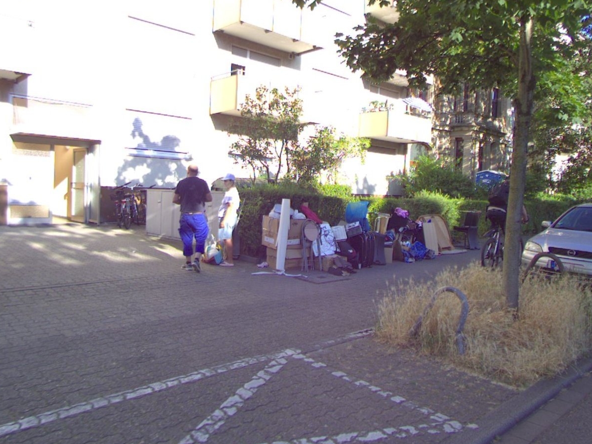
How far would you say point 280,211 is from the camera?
8.38 metres

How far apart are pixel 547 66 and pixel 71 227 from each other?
36.0 ft

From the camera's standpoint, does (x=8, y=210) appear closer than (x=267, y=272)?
No

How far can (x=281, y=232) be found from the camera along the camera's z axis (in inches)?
319

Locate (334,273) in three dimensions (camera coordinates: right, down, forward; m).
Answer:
(0.63, 0.82, 8.26)

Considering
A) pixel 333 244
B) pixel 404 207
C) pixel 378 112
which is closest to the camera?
pixel 333 244

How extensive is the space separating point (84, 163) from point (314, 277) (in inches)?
355

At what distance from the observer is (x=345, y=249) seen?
8981mm

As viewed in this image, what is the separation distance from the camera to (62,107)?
1300cm

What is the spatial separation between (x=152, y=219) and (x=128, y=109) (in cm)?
458

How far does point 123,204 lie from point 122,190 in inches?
74.8

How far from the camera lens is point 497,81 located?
31950mm

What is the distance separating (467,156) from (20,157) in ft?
73.5

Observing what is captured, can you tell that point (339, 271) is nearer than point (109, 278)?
No

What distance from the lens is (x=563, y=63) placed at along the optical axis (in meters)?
6.47

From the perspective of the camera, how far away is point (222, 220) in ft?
27.6

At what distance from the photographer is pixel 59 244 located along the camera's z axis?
9.34 meters

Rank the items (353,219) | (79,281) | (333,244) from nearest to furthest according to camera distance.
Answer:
1. (79,281)
2. (333,244)
3. (353,219)

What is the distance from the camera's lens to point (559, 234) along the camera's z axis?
8440 millimetres

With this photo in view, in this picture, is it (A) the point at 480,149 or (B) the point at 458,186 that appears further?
(A) the point at 480,149

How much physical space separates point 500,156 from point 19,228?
2956 centimetres

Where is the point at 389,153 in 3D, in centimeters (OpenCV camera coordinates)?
(453, -324, 2448)

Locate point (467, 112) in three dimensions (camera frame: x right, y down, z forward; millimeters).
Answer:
(9228, -5681, 27369)
